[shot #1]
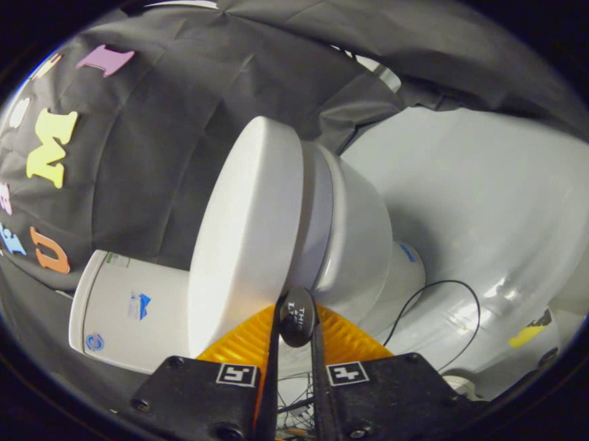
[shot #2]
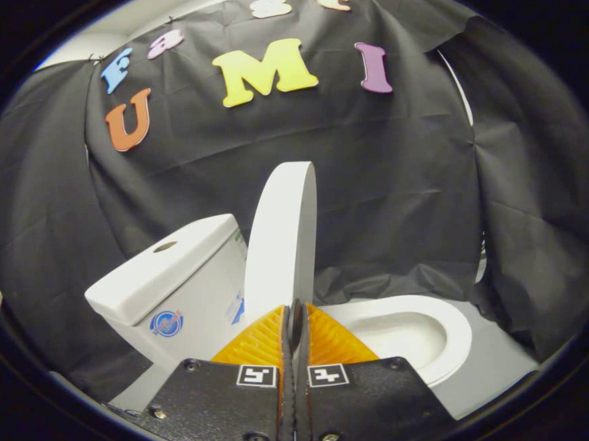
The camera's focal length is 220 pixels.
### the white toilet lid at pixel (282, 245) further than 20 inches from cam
No.

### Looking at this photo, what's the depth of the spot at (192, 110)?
29.2 inches.

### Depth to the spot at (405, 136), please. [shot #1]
21.6 inches.

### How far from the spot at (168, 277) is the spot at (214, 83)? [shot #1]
31.9 inches.

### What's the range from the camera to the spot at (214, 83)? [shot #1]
25.0 inches.

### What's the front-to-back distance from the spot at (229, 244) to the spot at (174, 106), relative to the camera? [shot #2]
11.3 inches.

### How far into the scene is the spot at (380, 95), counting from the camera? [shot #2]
27.8 inches.

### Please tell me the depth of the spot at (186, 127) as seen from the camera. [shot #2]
30.3 inches.

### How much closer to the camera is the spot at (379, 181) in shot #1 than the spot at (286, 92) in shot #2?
5.2 inches.

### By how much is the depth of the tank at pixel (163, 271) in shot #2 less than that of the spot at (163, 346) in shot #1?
3.2 inches.

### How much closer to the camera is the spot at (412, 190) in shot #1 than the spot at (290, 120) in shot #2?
11.9 inches.

